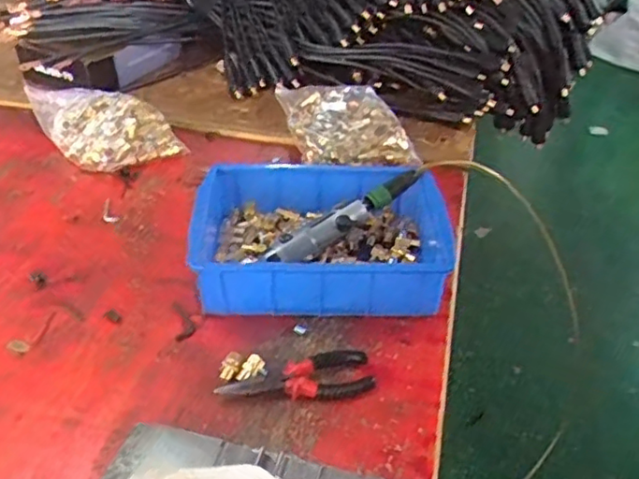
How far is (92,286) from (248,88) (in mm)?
537

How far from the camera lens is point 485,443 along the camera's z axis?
1.48 meters

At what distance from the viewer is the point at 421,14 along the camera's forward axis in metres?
1.14

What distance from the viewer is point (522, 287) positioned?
193.3cm

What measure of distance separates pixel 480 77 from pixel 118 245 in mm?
683

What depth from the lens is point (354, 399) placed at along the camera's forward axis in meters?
0.64

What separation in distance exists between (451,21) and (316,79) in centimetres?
26.4

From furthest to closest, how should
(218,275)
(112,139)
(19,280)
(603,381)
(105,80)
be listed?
(603,381)
(105,80)
(112,139)
(19,280)
(218,275)

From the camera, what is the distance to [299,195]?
2.772 feet

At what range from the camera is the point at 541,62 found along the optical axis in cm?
119.4

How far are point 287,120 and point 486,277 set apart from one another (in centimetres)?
111.9

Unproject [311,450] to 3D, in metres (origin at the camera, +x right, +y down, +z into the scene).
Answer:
(-0.008, 0.199, 0.591)

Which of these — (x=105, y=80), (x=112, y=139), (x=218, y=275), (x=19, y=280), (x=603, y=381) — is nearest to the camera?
(x=218, y=275)

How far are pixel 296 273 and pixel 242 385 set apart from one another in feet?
0.43

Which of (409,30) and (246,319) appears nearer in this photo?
(246,319)

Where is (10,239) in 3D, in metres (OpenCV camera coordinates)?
(-0.403, -0.001, 0.818)

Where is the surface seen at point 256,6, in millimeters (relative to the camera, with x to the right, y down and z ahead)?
(-119, -444, 1190)

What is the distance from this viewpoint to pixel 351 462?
58.8 cm

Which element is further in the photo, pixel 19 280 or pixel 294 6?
pixel 294 6

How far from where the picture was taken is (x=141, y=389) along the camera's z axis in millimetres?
643

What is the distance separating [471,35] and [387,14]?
0.16m

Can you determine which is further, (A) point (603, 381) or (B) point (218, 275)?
(A) point (603, 381)

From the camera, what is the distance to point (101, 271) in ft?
2.54
